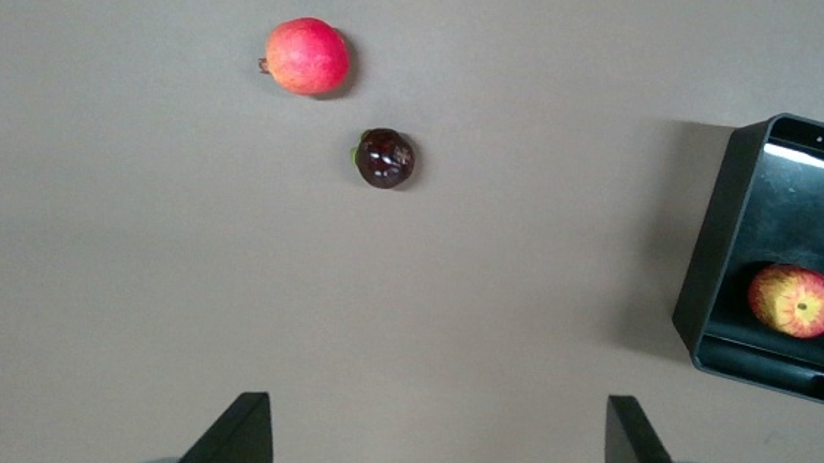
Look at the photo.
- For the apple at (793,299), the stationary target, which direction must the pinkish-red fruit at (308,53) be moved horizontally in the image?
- right
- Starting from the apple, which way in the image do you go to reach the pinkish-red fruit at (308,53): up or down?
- up
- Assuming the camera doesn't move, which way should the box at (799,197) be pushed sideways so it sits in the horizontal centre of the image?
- left
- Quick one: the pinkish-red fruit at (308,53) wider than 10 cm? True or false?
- false
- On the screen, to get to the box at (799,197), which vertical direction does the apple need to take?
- up
